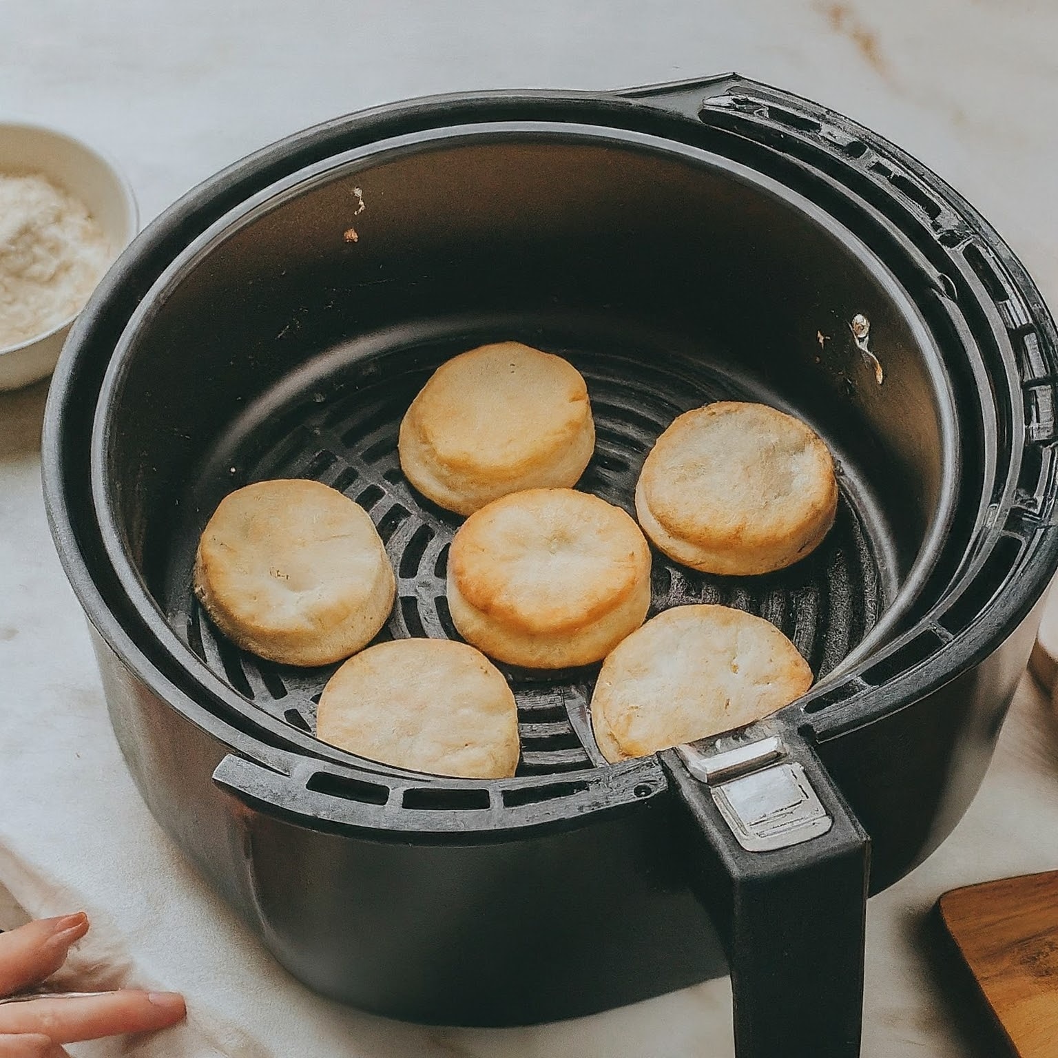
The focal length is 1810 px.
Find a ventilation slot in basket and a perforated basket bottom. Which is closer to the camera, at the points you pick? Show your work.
Ventilation slot in basket: at (445, 799), depth ≈ 42.4 cm
Perforated basket bottom: at (424, 533), depth ≈ 58.0 cm
Depths: 42.4 < 58.0
Closer to the camera: ventilation slot in basket
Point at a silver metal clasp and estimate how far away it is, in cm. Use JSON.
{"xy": [761, 793], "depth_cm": 40.3}
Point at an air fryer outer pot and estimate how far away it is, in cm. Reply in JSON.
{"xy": [525, 884], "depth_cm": 42.2}
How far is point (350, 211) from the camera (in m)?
0.58
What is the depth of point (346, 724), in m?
0.50
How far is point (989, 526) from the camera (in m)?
0.47
